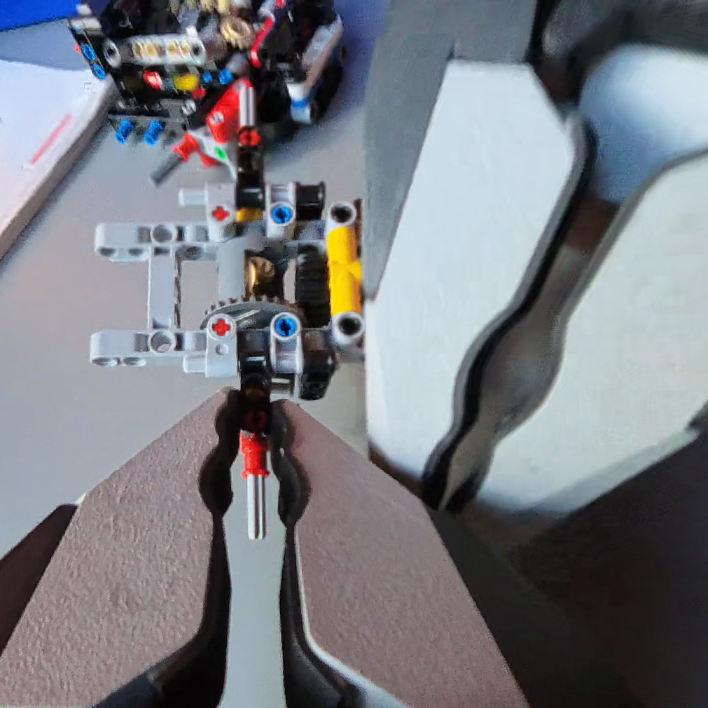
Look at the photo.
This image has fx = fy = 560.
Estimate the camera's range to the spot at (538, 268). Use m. The camera is 0.103 metres from the spot at (538, 268).
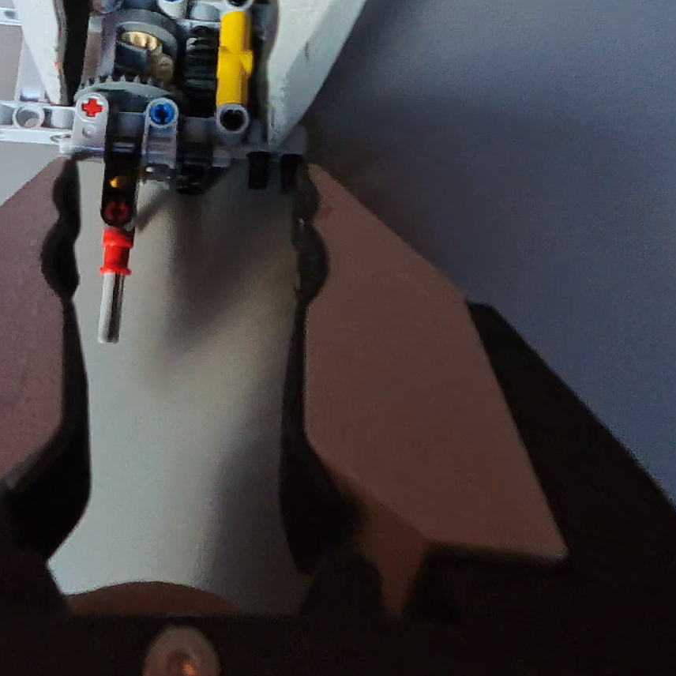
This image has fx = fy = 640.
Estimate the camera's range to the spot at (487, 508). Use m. The camera is 0.075 metres from the spot at (487, 508).
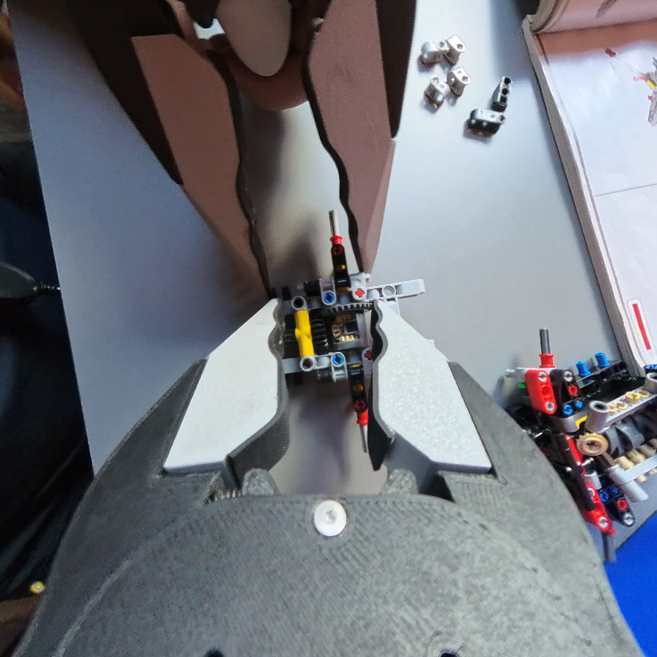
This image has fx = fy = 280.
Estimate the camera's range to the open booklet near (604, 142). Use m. The camera is 0.192 metres from the open booklet near (604, 142).
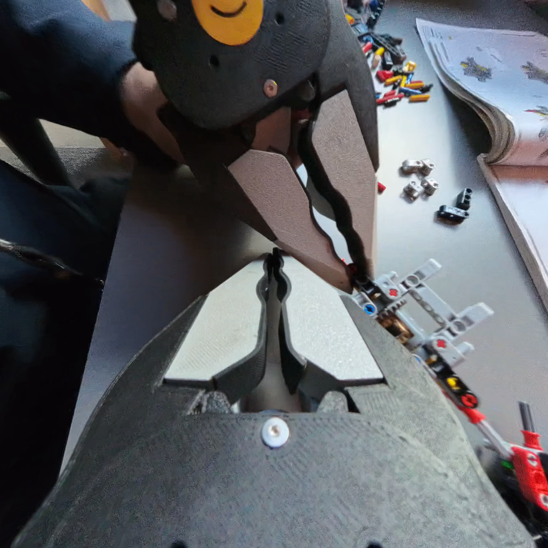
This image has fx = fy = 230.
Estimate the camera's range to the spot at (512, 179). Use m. The camera is 0.221 metres from the spot at (512, 179).
